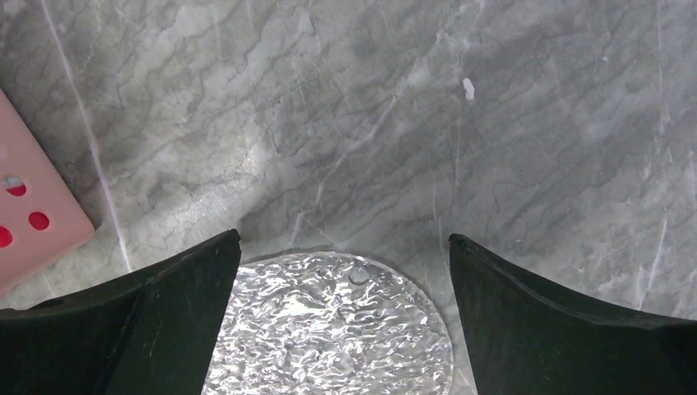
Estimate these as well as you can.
Input: how much do we shift the wrist sideways to center the fingers on the pink basket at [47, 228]
Report lengths in centimeters. Leave out the unit. Count left as positive.
Output: 11.1
Input: I want to know how far the pink basket is from the camera. Report lengths in centimeters. Leave out the unit.
Output: 13.4
